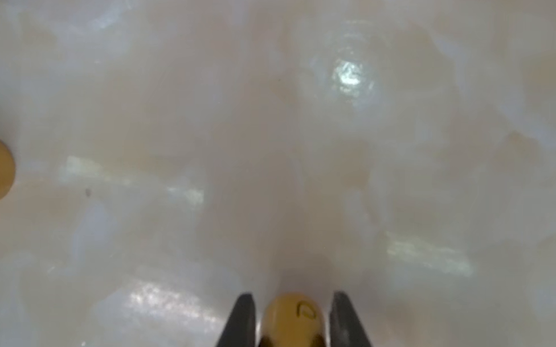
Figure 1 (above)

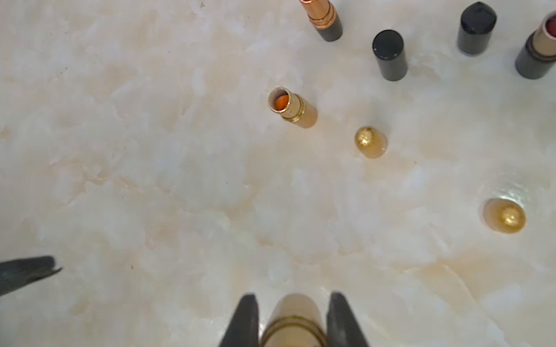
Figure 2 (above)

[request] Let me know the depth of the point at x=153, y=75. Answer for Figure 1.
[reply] 10.6 cm
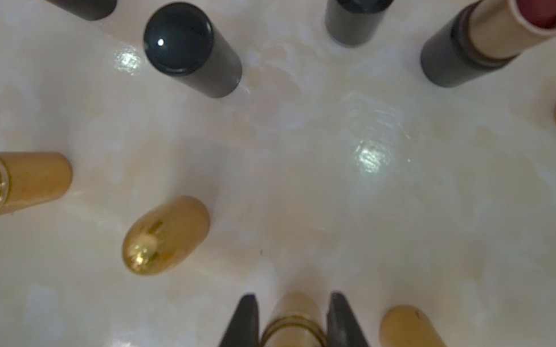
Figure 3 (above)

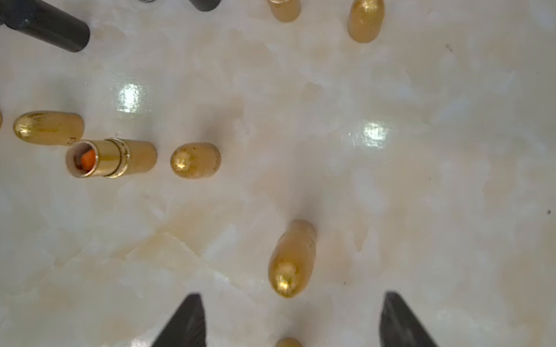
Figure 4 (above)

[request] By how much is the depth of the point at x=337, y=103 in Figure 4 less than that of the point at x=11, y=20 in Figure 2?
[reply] 23.3 cm
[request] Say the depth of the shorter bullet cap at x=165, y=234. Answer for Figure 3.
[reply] 11.9 cm
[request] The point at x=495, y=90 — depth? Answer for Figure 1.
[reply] 10.3 cm
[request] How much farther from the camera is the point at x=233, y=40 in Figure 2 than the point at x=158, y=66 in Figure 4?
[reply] 9.6 cm
